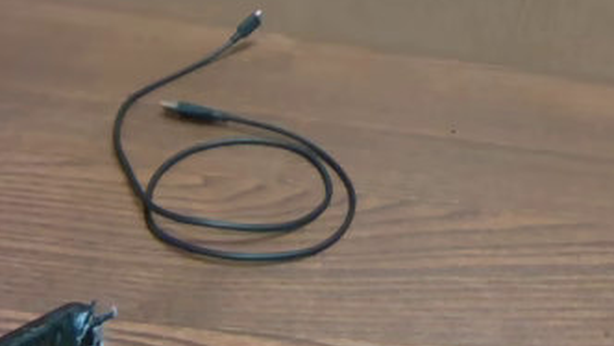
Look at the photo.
Prompt: Could you estimate how far the spot at column 361, row 65 is from the camera? In centimetres, please. No need to be exact. Number only.
Response: 57

Prompt: depth check: the spot at column 418, row 278 vs the spot at column 385, row 71, which is farther
Response: spot at column 385, row 71

Prompt: Is the spot at column 58, row 161 nearer to the camera than the spot at column 589, row 26, or the other way round?
Response: spot at column 58, row 161

Prompt: Guess how far the spot at column 598, row 241 is from the lens. In centimetres, please. No need to be exact. Number only.
Response: 38

Prompt: I'd like to know the distance between the spot at column 320, row 293 and the spot at column 361, row 65. In centimetres, please. No need to be exact. Number only.
Response: 29

Prompt: Between the spot at column 58, row 161 and the spot at column 418, row 278, what's the distance? In centimetres, please. No need to be exact. Number only.
Response: 24

Prompt: Less than 24cm between the lens and the spot at column 320, row 293? Reply YES or NO.
Response: NO

Prompt: Any idea how far the spot at column 385, row 71 is from the spot at column 598, row 241? In centimetres, please. No need to be exact. Number only.
Response: 26

